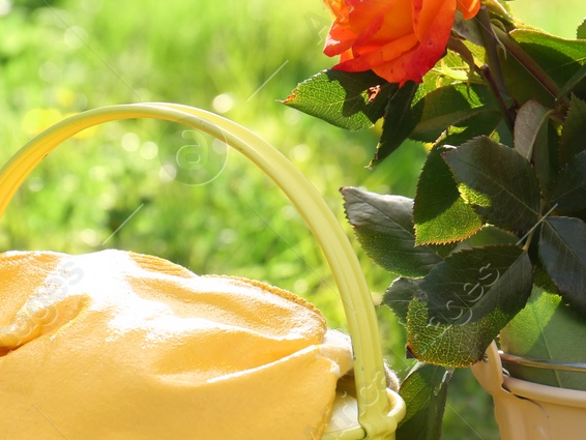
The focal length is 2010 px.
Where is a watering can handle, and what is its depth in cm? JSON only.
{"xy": [293, 191], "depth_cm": 71.9}
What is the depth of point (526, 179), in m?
0.725
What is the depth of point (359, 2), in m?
0.702
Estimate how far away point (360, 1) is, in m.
0.701
